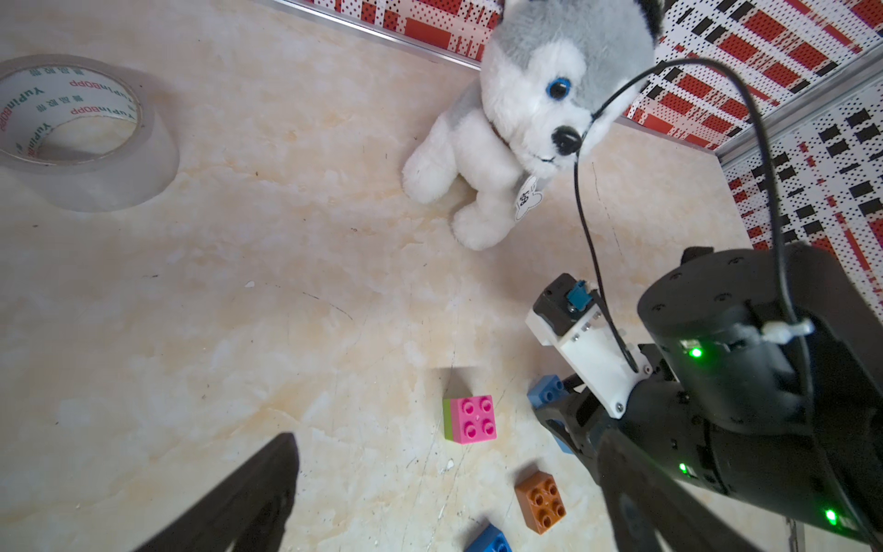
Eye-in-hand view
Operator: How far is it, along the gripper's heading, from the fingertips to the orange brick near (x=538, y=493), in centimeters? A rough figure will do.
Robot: approximately 9 cm
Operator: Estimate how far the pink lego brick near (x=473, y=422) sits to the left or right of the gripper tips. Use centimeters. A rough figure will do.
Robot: right: 2 cm
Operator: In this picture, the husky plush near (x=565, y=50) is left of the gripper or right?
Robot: right
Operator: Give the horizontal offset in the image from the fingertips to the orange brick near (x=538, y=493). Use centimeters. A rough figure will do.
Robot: right: 8 cm
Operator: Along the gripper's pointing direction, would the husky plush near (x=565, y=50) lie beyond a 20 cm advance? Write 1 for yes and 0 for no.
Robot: 0
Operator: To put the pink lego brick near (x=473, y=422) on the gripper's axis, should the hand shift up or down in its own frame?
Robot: down
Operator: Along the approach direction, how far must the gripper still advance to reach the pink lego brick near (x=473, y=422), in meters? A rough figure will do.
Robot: approximately 0.11 m
